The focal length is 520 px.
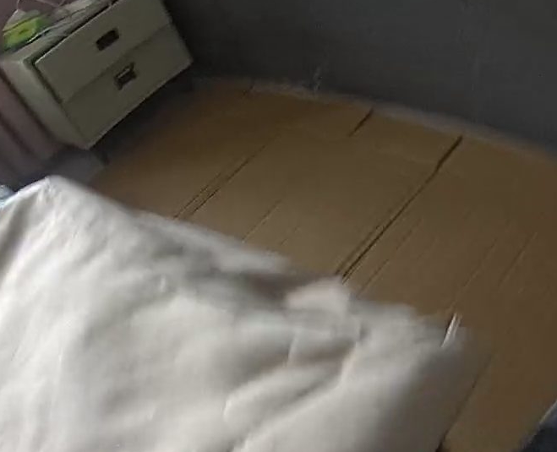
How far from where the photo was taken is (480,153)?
3.744 feet

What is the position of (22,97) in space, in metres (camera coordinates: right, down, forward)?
(-0.761, -0.433, 1.493)

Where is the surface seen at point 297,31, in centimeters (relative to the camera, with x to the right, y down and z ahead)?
(5.3, -54.1, 141.7)

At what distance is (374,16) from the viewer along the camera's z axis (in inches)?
47.38

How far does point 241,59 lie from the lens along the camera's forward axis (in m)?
1.68

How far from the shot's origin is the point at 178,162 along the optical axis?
148.5cm

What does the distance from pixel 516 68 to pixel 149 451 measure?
42.14 inches

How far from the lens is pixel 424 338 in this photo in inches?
9.79

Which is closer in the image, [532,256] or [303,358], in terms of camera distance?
[303,358]

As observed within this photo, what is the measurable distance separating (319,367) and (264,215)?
98.6cm

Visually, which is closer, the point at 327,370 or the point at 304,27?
the point at 327,370

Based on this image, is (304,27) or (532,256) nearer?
(532,256)

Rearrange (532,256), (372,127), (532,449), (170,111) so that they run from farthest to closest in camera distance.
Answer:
(170,111), (372,127), (532,256), (532,449)

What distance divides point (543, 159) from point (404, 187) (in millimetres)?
316

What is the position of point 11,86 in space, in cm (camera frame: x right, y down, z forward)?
(-78.9, -46.9, 146.9)

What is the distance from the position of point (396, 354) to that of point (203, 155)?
1285mm

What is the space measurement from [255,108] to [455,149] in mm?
631

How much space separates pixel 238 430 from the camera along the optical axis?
0.23 m

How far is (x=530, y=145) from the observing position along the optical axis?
1.13 m

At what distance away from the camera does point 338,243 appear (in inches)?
42.85

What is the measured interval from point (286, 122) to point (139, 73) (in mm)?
454

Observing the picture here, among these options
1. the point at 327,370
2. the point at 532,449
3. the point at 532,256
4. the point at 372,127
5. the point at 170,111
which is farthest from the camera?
the point at 170,111

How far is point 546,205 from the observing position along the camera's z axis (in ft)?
3.20
